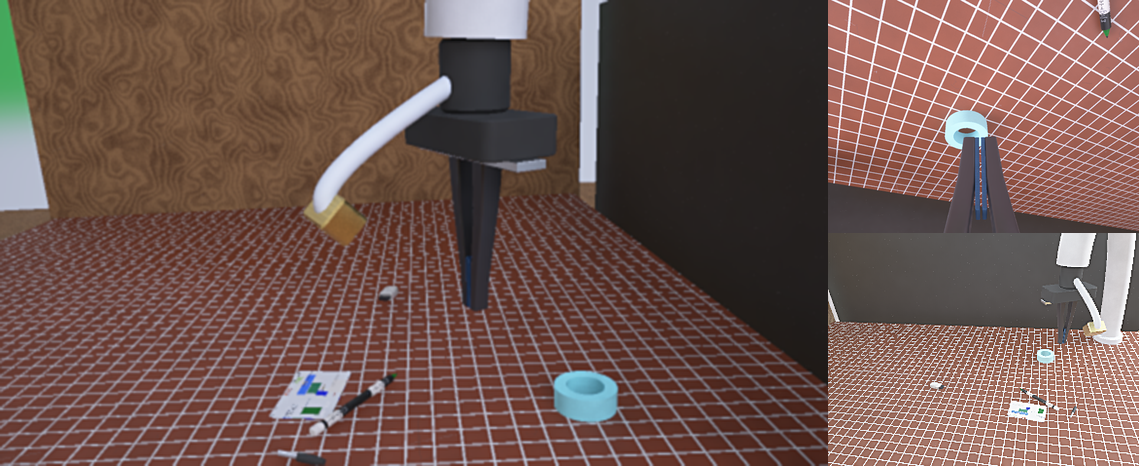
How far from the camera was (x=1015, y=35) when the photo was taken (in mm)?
191

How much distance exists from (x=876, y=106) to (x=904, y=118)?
3.3cm

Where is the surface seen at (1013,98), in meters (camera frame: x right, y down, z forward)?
(0.034, -0.021, 0.243)

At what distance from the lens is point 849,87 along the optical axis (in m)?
0.22

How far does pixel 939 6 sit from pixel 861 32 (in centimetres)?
7.2

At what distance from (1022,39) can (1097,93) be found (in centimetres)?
11.7

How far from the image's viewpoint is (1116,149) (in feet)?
1.08

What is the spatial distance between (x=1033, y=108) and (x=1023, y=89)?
0.03m

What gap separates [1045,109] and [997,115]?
60 mm

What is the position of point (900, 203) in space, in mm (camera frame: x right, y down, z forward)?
(-167, 175, 428)

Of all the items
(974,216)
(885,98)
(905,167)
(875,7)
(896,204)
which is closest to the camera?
(875,7)

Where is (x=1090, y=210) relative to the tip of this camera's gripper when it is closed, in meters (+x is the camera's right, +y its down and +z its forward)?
(0.255, 0.205, 0.378)

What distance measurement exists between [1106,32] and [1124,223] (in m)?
0.61

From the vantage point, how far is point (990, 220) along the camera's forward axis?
496 mm

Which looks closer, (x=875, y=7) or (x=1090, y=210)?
(x=875, y=7)

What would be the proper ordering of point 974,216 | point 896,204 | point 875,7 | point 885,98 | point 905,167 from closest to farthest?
point 875,7, point 885,98, point 905,167, point 896,204, point 974,216

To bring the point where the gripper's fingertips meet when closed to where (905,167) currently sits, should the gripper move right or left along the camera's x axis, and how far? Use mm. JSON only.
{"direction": "left", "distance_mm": 119}

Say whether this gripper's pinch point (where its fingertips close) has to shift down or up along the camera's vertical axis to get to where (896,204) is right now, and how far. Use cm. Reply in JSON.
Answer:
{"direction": "down", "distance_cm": 15.9}

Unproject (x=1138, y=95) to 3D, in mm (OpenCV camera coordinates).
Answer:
(185, -25, 252)

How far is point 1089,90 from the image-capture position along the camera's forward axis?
24.2 centimetres

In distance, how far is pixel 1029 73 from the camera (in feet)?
0.72

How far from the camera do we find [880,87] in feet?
0.73

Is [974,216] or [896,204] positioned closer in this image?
[896,204]

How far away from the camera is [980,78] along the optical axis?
0.725 feet

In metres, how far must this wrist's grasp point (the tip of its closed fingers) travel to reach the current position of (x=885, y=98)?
0.16

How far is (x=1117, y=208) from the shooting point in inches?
19.77

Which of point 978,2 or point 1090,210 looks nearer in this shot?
point 978,2
